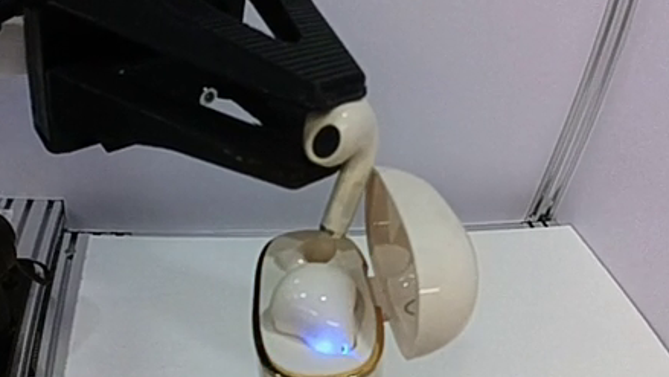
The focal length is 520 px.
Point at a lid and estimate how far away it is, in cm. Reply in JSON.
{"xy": [422, 254], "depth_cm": 8.0}
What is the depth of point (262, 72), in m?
0.095
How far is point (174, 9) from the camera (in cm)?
9.8
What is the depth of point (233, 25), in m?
0.099
